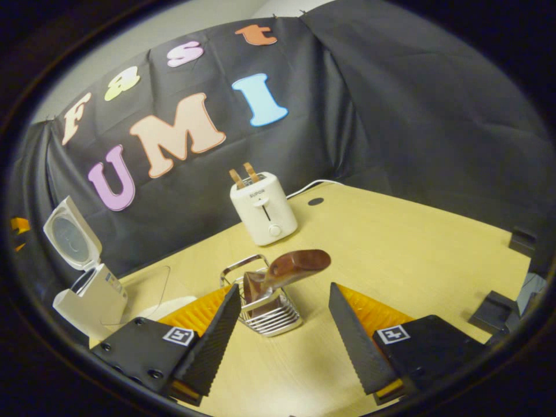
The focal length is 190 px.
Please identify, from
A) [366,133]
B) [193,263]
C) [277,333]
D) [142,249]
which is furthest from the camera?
[366,133]

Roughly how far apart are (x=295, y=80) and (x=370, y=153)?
547mm

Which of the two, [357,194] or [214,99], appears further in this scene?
[214,99]

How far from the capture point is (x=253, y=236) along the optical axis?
1.488 feet

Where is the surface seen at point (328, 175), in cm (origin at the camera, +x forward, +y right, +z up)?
(79.5, 22.2, 16.7)

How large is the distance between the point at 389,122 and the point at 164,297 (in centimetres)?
111.8

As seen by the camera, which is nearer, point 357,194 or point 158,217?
point 357,194

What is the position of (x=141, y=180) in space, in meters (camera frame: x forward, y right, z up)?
(0.639, -0.594, 0.140)

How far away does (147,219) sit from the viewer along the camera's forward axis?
68.4cm

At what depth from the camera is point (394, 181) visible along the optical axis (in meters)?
0.782

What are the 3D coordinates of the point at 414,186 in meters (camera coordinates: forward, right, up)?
(0.694, 0.640, 0.122)

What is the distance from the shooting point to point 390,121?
0.643 meters

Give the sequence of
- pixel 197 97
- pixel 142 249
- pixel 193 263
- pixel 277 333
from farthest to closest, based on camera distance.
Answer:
pixel 142 249
pixel 197 97
pixel 193 263
pixel 277 333

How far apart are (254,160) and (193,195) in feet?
1.000

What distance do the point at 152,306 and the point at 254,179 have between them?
1.619 ft

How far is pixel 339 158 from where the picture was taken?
78.2 centimetres

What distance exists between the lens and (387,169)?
2.576ft

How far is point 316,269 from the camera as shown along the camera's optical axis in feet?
0.353

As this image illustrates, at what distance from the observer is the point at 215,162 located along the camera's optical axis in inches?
28.13

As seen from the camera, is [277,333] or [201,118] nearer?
[277,333]

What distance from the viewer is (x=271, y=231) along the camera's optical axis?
43.5 cm

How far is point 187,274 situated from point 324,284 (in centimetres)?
39.2

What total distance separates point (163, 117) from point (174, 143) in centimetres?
16.3
